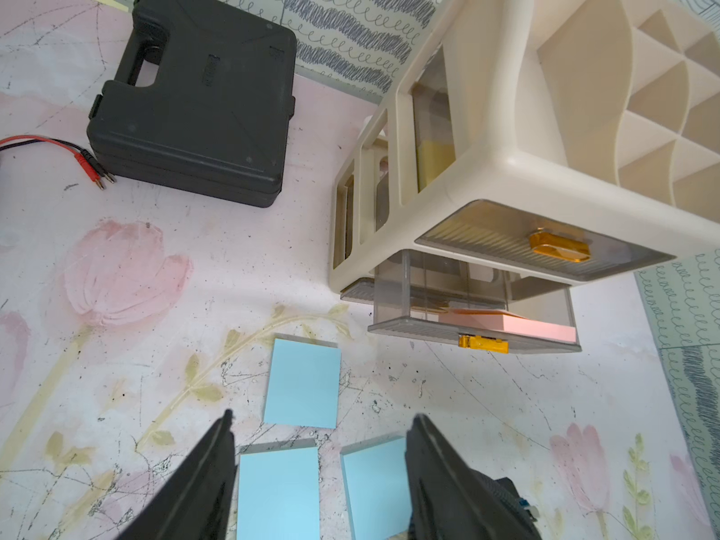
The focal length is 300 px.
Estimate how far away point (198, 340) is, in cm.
31.0
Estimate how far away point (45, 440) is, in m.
0.250
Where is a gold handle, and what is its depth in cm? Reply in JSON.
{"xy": [548, 244], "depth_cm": 20.3}
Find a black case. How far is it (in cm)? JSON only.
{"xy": [194, 132], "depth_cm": 30.8}
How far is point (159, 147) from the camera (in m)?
0.293
